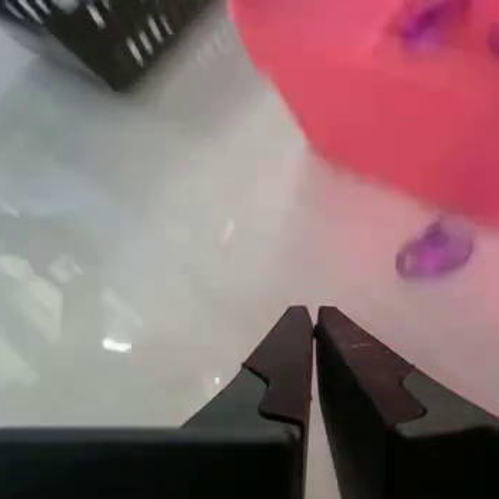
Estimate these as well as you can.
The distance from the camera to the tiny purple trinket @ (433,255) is 14.8 cm.
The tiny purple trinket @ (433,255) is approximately 1.5 cm in width.
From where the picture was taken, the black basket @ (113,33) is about 19.2 cm away.
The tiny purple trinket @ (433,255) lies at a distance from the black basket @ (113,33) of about 15.6 cm.
